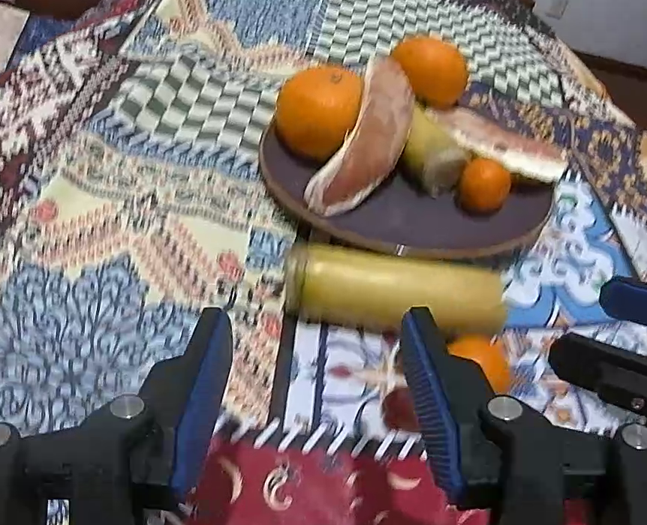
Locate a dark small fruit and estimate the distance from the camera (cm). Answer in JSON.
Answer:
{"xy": [397, 410], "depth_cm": 19.8}

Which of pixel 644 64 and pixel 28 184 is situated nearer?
pixel 28 184

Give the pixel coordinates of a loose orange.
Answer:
(479, 361)

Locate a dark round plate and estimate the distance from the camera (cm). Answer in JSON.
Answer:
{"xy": [386, 220], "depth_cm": 26.2}

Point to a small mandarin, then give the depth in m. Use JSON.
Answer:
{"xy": [485, 185], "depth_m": 0.253}

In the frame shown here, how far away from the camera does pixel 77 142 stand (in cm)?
24.0

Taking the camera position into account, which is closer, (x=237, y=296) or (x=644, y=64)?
(x=237, y=296)

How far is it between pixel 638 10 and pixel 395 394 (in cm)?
213.9

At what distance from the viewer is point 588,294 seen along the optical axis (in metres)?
0.245

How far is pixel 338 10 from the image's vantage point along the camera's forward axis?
0.438m

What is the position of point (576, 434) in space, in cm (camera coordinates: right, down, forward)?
(4.7, 3.4, 7.4)

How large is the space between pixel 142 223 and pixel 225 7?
0.287 m

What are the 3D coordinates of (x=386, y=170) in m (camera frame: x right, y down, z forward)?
(0.037, -0.053, 0.263)

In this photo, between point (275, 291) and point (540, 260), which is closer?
point (275, 291)

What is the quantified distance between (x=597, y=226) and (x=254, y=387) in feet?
0.810

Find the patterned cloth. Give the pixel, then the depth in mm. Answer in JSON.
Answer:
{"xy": [78, 200], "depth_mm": 230}

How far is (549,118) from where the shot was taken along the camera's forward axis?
0.350 m

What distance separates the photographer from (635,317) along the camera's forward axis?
0.531ft

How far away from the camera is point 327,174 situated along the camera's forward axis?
0.239 m

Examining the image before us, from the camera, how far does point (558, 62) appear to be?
498mm

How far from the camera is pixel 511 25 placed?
514 millimetres

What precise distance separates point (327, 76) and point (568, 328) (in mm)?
206
